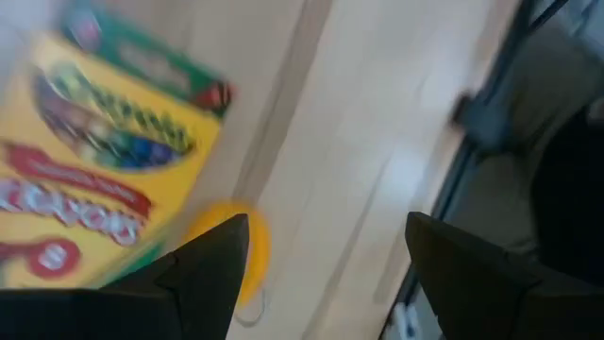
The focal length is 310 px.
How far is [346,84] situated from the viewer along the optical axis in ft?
0.561

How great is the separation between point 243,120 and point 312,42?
0.180 ft

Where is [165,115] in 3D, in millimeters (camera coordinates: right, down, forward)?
(-58, -24, 128)

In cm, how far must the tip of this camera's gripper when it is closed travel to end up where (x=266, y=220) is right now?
6.6

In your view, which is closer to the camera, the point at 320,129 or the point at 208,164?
the point at 208,164

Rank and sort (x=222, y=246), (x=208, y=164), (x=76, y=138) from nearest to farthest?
1. (x=222, y=246)
2. (x=76, y=138)
3. (x=208, y=164)

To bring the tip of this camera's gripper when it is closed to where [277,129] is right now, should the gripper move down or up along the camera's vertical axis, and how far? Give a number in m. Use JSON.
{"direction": "up", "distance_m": 0.042}

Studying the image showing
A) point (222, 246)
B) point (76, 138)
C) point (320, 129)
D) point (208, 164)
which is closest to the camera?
point (222, 246)

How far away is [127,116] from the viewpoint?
122 millimetres

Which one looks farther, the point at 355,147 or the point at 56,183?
the point at 355,147

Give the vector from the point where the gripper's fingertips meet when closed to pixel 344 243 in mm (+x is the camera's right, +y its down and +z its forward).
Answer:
(16, 25, 84)

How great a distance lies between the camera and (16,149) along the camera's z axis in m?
0.110

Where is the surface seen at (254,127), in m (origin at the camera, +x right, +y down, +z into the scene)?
(-0.025, -0.023, 0.154)

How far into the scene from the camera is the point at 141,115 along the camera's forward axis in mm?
124

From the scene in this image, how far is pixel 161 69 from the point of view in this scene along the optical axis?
0.131 m

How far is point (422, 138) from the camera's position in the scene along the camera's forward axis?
202mm

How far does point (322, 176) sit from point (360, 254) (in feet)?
0.208

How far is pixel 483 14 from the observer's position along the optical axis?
20.2 centimetres

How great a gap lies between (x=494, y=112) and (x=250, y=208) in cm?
18.0

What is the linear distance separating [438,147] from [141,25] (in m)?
0.186

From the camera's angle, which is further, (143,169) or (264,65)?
(264,65)

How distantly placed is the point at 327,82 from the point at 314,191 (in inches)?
2.40

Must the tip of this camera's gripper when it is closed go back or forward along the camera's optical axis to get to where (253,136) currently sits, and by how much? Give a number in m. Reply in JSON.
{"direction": "forward", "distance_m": 0.046}

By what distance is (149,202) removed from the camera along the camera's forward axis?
0.433 feet

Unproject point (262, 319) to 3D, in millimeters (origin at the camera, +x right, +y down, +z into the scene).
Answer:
(-24, 87, 180)

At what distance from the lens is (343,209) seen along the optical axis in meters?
0.188

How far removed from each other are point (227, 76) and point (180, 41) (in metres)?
0.024
